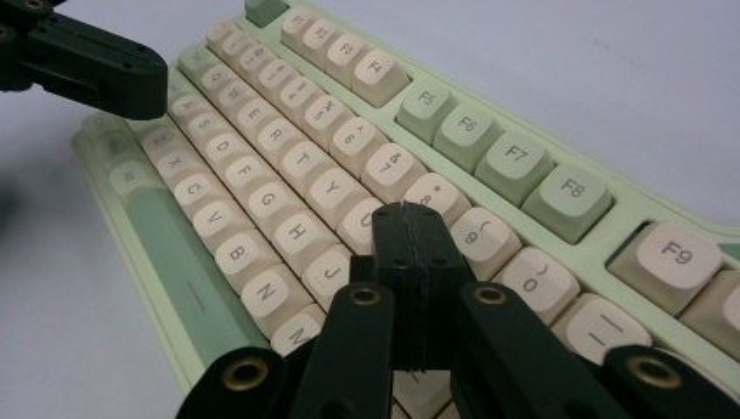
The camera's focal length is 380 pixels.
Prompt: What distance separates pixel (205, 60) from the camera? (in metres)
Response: 0.188 m

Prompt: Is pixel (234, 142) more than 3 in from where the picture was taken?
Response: Yes

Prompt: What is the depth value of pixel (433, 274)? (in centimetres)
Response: 7.1 cm

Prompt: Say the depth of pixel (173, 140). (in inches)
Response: 6.5 in

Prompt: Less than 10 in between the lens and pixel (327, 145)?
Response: Yes

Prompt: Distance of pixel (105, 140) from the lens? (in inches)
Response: 6.9 in

